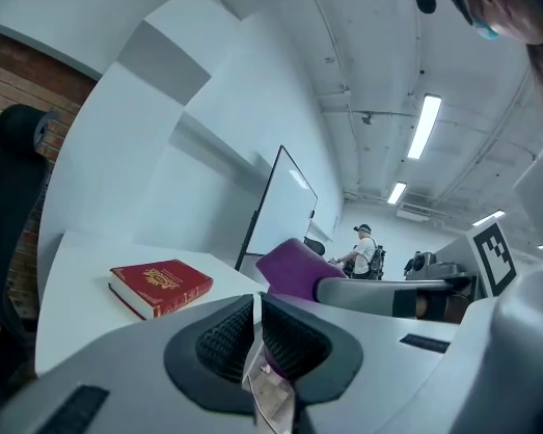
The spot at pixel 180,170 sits 0.84 metres from the camera.
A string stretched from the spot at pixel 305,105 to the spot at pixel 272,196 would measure 1.42 metres.
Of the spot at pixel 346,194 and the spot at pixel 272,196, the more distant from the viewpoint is the spot at pixel 346,194.
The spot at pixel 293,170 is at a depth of 1.42 metres.
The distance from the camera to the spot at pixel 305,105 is 1.74 metres.
